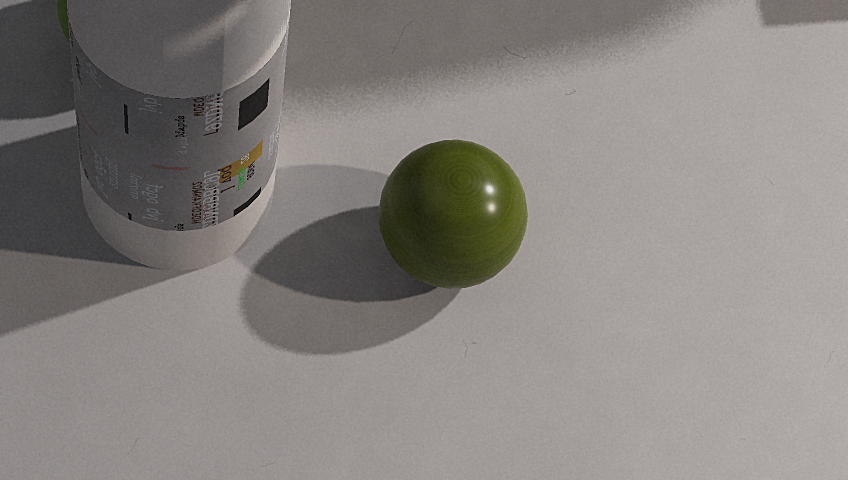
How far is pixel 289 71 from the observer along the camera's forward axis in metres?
1.032

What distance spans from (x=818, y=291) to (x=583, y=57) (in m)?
0.161

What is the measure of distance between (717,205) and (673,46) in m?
0.088

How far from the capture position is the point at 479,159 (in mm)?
948

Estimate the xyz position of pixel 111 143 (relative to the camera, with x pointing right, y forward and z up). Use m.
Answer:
(-0.128, 0.891, 0.040)

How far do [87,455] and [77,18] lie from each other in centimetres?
20.7

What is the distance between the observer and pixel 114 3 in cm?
79.2

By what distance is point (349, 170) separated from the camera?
3.318 feet

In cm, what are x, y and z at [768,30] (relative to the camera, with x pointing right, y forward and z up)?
(17.0, 107.1, 10.3)

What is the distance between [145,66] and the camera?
82.2cm

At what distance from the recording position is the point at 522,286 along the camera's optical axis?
3.261ft

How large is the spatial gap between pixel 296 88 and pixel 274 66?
6.41 inches

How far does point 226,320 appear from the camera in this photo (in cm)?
97.1

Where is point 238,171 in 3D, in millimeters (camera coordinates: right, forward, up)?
(-78, 914, 29)

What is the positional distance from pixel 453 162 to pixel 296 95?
0.116 meters

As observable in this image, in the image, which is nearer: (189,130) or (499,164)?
(189,130)

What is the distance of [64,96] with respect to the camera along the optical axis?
1.013 meters

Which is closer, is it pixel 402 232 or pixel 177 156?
pixel 177 156

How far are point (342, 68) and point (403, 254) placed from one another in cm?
12.5

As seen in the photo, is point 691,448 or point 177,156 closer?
point 177,156

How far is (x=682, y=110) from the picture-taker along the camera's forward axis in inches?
41.13
